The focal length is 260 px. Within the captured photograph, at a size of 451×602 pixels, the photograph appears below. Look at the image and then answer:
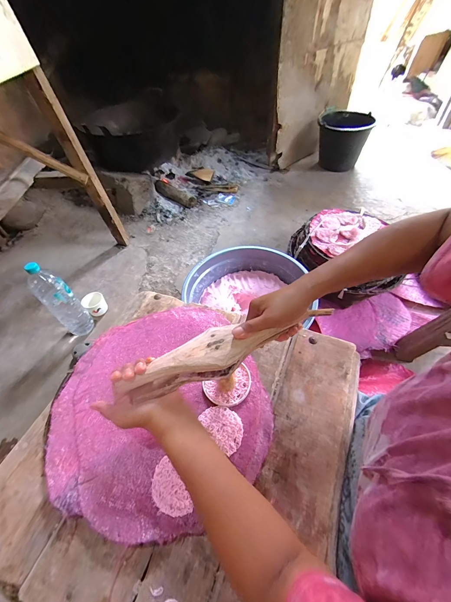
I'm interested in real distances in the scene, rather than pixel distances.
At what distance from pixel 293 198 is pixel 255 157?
557mm

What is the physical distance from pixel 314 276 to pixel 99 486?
0.441 m

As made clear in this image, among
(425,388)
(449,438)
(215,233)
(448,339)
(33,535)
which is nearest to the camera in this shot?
(449,438)

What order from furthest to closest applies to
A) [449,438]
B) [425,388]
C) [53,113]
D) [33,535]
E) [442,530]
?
[53,113]
[33,535]
[425,388]
[449,438]
[442,530]

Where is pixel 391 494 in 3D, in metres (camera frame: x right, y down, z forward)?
(0.151, 0.176, 0.237)

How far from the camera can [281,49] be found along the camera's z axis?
1.195 meters

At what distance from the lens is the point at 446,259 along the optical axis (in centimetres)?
30.4

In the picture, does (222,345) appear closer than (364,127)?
Yes

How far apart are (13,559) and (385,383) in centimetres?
84.9

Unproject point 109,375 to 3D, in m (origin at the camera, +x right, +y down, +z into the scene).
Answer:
(-0.222, 0.142, 0.500)

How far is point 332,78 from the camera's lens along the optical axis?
143.4 centimetres

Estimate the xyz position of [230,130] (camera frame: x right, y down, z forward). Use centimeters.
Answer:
(4.0, -124.8, 190.9)

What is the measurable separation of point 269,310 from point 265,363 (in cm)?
18.9

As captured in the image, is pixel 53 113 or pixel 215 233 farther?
pixel 215 233

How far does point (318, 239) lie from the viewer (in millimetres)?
980

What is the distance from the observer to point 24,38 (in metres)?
0.700

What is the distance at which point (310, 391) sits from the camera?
47.8cm

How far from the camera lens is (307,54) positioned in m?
1.263

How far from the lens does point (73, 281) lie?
1171mm

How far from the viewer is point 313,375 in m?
0.497

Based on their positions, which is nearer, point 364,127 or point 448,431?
point 448,431

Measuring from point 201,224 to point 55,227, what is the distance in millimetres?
807

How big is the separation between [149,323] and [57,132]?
0.801 metres
